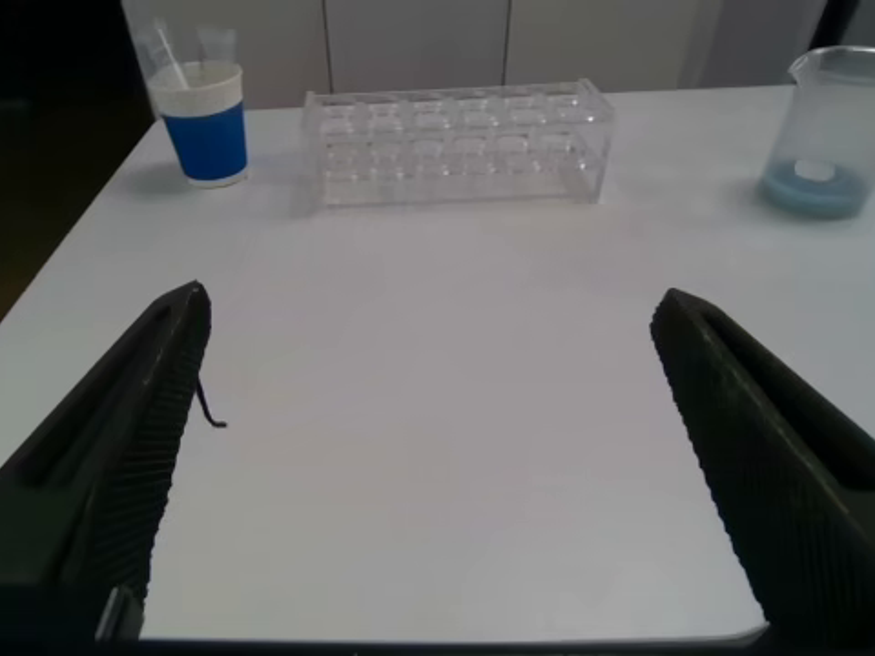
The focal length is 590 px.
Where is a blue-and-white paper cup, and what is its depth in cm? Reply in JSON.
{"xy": [201, 108], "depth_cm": 48.2}
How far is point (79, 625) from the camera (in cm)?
5.9
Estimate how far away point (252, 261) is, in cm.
44.2
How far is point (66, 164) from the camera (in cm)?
245.1
